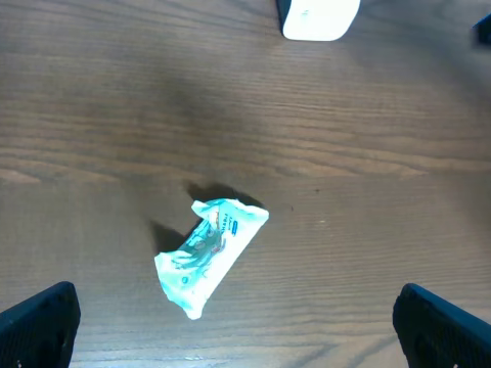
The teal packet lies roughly twenty-one centimetres from the fingertips.
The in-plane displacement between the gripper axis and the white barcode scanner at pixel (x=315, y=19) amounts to ten centimetres to the right and eight centimetres up.
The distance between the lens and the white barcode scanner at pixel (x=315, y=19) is forty centimetres.
